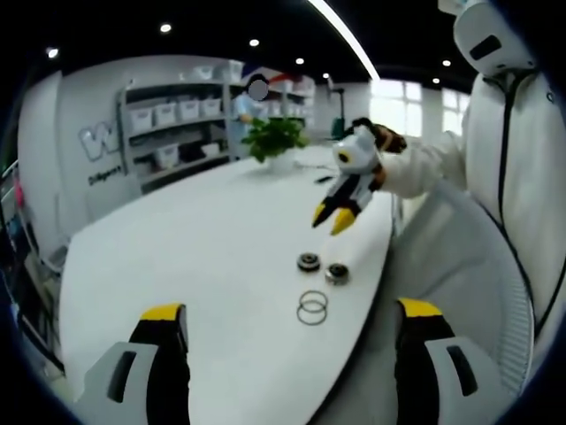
**I need the actual distance from point (221, 68) to point (132, 179), not the on-screen one. Measure in m. Digits only.**
2.190

**Quick one: depth of point (128, 227)? Measure in m. Digits only.**
0.522

**How much larger is the depth of point (221, 68) than that of point (210, 209)? Measure in m. Digits only.**
1.358

**Along the viewing direction, how far away is point (208, 305)? Measure in m. Digits only.**
0.267

**Let me check the distance from point (185, 267) to point (219, 327). Measure in m. Digits only.**
0.175

**am i right that point (219, 327) is further from camera than point (185, 267)**
no

**Point (208, 305) from point (210, 209), distance? Measure in m. Digits only.**
0.409

